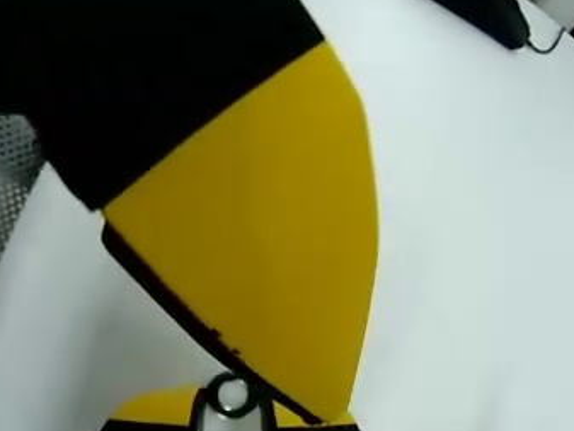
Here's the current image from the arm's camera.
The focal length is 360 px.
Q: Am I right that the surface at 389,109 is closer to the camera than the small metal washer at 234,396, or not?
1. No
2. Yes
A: 1. No
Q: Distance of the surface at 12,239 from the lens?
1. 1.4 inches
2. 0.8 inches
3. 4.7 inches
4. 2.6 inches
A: 3. 4.7 inches
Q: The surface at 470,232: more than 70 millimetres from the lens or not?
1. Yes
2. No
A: 1. Yes
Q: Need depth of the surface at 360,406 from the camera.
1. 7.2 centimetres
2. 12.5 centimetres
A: 2. 12.5 centimetres
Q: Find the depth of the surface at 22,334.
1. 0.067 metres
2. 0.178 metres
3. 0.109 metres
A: 3. 0.109 metres
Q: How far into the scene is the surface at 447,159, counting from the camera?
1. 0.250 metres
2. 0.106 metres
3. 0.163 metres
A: 3. 0.163 metres
